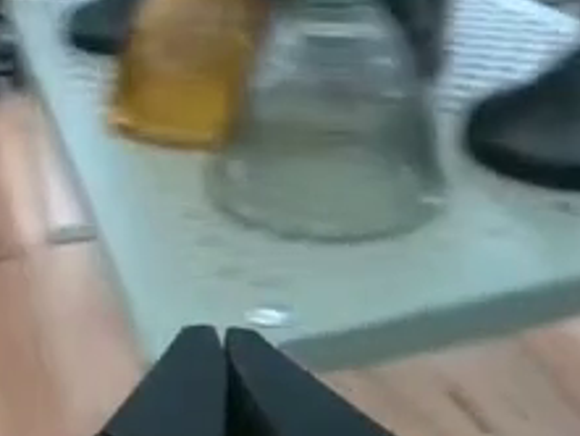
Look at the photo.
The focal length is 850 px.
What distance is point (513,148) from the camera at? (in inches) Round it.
10 in

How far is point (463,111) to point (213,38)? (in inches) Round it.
3 in

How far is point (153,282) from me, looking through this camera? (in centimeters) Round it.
21 cm

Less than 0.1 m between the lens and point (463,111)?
No

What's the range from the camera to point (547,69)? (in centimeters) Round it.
27 cm

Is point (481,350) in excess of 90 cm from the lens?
No

